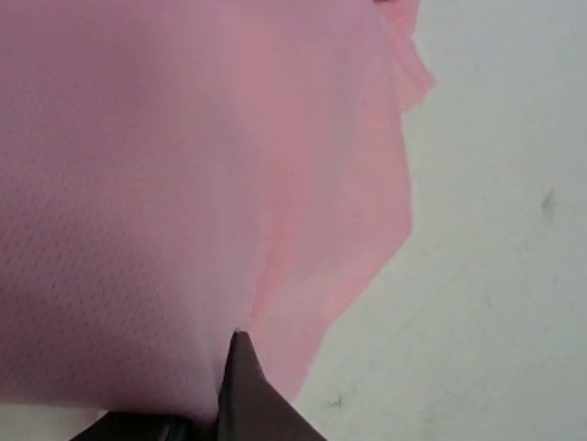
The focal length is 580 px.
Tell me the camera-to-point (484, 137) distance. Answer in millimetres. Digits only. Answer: 294
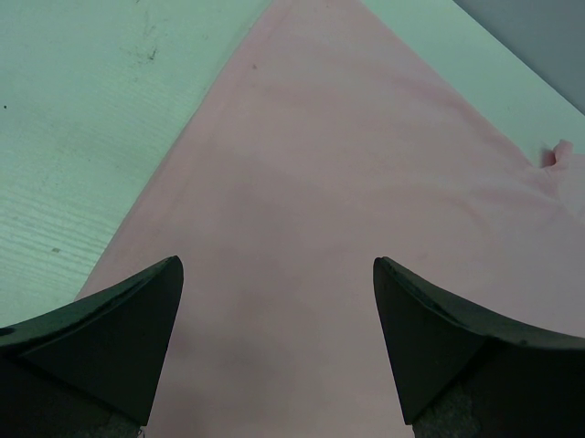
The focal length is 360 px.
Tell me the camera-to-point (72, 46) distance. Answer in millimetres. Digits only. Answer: 230
